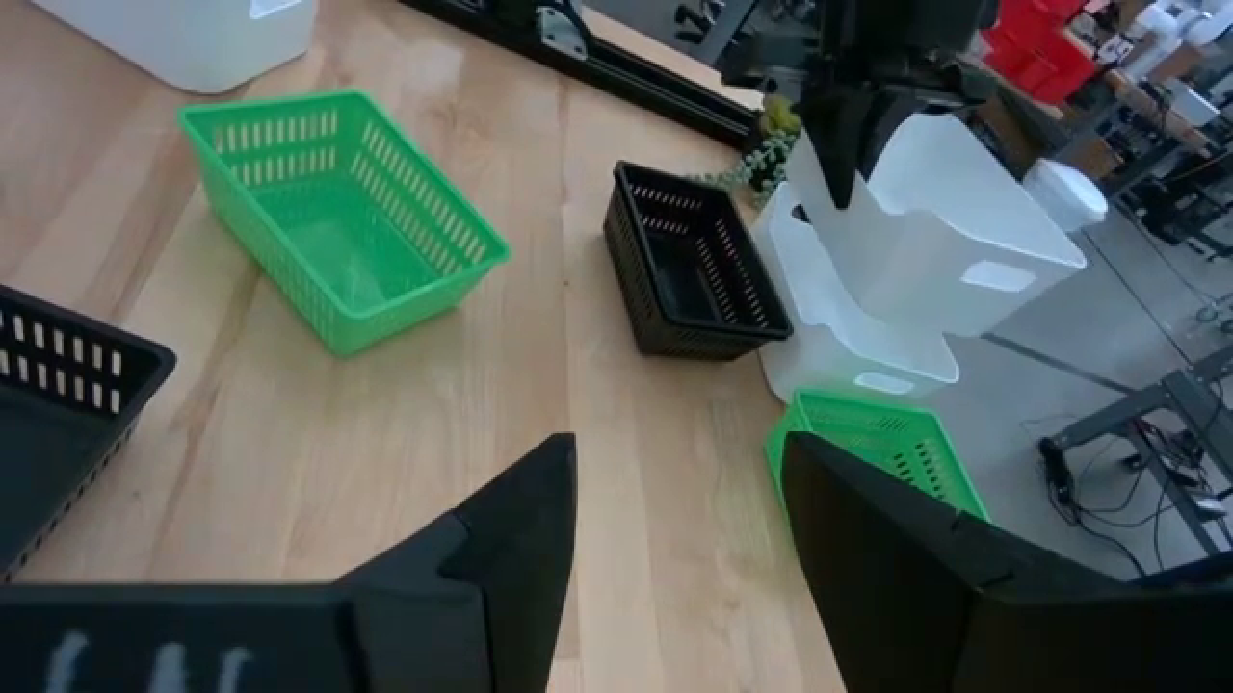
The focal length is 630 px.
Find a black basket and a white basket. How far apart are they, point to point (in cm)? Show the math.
Black basket: at (665, 212), depth ≈ 51.1 cm
White basket: at (948, 247), depth ≈ 37.3 cm
Gap in the image plane ≈ 16.7 cm
Depth gap = 51.1 − 37.3 = 13.8 cm
Distance = √(gap in the image plane² + depth gap²) = √(16.7² + 13.8²) = 21.7 cm
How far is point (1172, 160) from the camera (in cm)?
316.0
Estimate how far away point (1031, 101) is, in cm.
259.1
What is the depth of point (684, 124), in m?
0.682
